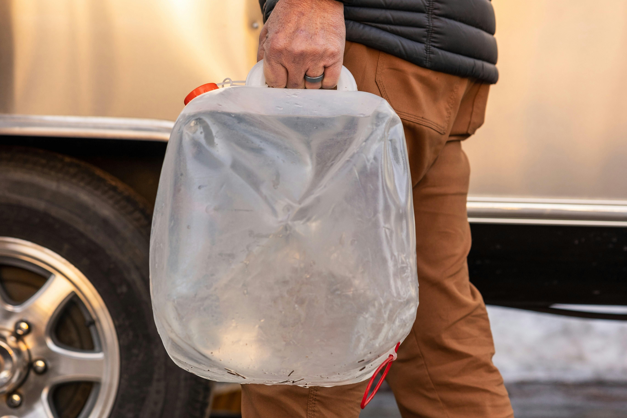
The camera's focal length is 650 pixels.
For my depth test, please say which of the wheel spoke located at x=74, y=366 and the white plastic handle is the farther object.
a) the white plastic handle
b) the wheel spoke
=> b
check: width of the collapsible water jug < 19cm?
a) No
b) Yes
=> a
From this photo, how wide is the wheel spoke located at x=74, y=366?
a) 5cm
b) 8cm
c) 13cm
=> a
